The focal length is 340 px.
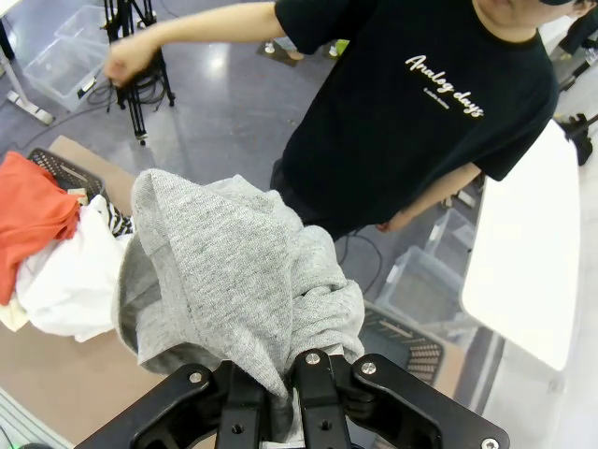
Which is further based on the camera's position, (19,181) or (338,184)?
(338,184)

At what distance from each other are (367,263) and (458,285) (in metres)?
0.533

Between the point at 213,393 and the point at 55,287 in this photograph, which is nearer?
the point at 213,393

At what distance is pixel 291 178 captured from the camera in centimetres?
87.9

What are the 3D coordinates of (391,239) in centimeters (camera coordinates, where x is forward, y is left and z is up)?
(185.9, -51.8, -3.4)

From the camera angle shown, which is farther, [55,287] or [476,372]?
[476,372]

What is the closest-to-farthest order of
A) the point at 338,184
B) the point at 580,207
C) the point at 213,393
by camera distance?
the point at 213,393, the point at 338,184, the point at 580,207

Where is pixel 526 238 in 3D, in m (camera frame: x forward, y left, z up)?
(0.987, -0.779, -0.014)

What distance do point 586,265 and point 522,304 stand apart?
1.030m

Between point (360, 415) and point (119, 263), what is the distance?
57.1 cm

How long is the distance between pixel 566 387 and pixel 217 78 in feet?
8.563

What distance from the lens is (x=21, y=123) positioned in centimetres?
147.9

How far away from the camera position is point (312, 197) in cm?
87.6

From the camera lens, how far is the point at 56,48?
1559mm

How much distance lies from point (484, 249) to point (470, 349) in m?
1.203

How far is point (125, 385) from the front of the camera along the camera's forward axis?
57.7 cm

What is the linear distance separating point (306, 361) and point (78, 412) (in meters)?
0.710

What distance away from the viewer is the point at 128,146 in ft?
5.315

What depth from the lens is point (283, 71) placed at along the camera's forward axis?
80.03 inches

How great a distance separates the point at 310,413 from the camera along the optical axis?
3.16 inches

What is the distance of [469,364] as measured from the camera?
69.52 inches

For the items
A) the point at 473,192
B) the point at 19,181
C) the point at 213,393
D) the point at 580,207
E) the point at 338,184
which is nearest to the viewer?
the point at 213,393

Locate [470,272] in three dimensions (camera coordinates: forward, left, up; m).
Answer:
(0.868, -0.479, -0.108)
